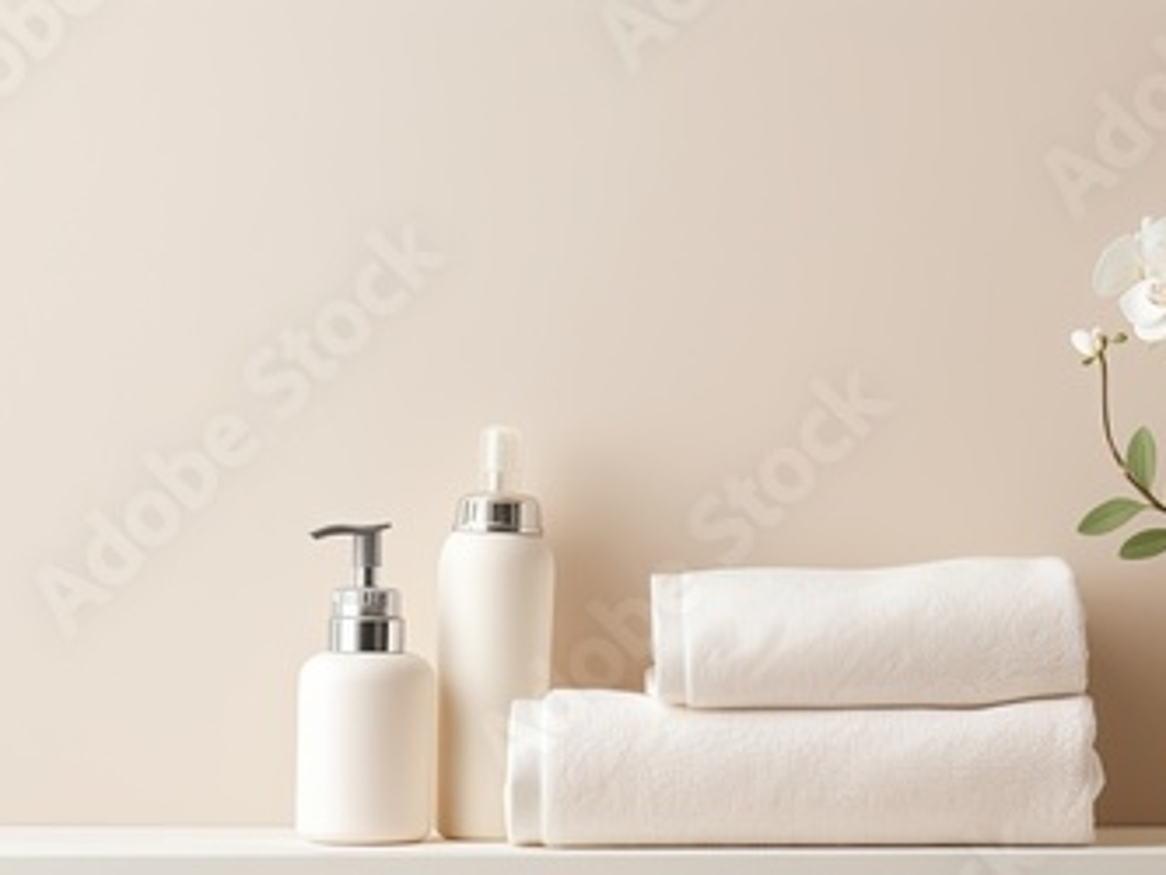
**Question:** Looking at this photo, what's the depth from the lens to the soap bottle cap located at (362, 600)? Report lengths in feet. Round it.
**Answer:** I'd say 6 ft.

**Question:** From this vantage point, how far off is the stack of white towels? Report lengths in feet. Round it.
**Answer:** Roughly 6 ft.

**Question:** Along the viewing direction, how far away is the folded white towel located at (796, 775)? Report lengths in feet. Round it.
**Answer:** Somewhere near 6 ft.

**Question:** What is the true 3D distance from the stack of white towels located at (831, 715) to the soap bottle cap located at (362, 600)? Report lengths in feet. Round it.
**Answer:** 1 ft or so.

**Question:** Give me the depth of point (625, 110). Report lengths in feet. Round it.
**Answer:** It's about 7 ft away.

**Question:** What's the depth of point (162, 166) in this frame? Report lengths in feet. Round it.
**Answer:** The camera is 7 ft from point (162, 166).

